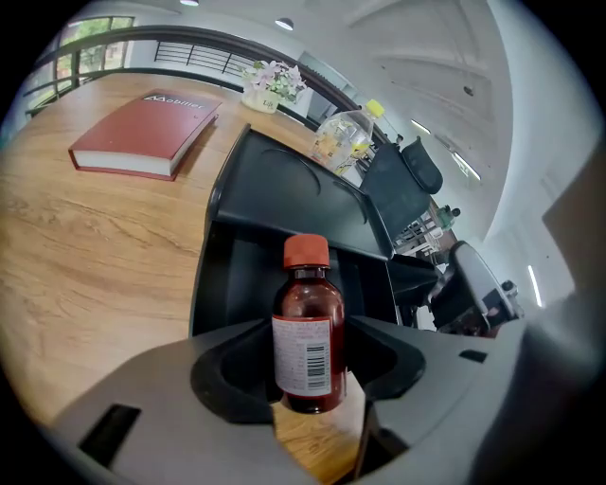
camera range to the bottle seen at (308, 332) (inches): 2.7
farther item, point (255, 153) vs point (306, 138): point (306, 138)
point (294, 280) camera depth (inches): 3.3
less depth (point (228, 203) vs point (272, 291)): point (228, 203)
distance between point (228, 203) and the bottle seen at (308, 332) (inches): 3.9
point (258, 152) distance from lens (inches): 5.4
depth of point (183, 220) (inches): 5.1
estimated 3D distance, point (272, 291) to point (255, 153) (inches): 5.9
